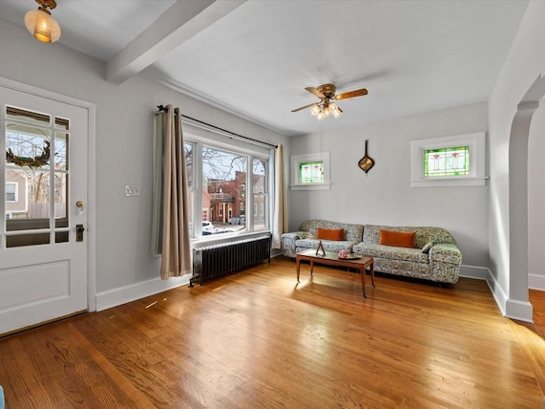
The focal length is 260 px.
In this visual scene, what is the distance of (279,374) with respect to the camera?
179 cm

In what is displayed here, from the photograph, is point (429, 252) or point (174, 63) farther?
point (429, 252)

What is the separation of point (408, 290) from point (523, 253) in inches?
52.2

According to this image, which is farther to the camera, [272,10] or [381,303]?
[381,303]

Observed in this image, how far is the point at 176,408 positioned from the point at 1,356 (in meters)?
1.59

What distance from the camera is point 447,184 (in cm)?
429

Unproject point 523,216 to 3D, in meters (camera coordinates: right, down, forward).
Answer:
(2.49, 0.12, 2.56)

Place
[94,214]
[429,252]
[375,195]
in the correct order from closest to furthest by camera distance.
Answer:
1. [94,214]
2. [429,252]
3. [375,195]

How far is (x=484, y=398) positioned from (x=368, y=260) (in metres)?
1.89

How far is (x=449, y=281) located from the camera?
352 cm

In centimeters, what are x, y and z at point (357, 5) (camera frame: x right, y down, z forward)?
(67, -156, 201)

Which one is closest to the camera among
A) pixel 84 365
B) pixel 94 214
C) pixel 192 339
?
pixel 84 365

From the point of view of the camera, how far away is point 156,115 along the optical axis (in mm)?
3297

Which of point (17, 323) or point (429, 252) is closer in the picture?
point (17, 323)

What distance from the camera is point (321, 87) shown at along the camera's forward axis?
130 inches

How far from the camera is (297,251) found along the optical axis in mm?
5013

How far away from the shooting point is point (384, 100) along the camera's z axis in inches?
154

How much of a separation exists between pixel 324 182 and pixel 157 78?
3.65 meters

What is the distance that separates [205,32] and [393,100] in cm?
292

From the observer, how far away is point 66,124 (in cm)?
260

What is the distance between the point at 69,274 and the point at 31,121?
5.01 ft

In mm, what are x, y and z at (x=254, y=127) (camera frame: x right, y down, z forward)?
(-355, -1509, 5020)

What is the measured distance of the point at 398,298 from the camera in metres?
3.20
